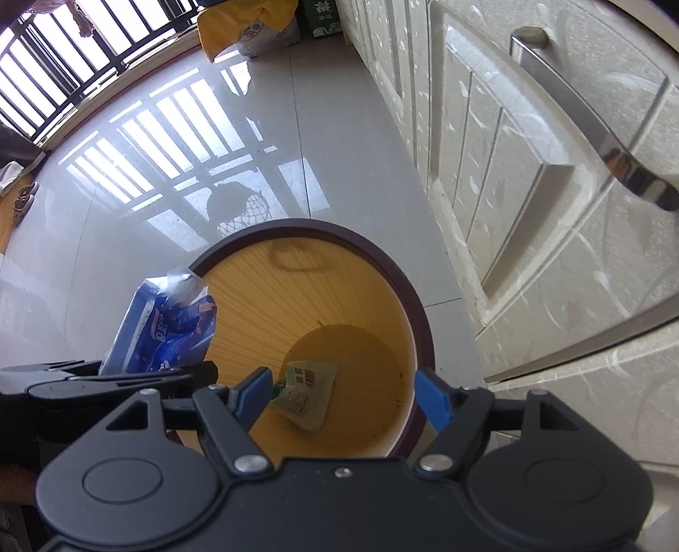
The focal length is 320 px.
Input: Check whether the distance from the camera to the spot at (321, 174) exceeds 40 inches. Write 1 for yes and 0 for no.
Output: 0
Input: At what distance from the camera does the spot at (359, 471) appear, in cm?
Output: Approximately 5.5 centimetres.
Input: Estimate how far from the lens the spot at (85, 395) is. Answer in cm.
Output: I'd say 9.8 centimetres.
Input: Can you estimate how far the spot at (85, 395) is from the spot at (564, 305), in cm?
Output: ~25.0 centimetres
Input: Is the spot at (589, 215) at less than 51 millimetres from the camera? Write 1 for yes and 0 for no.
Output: 0
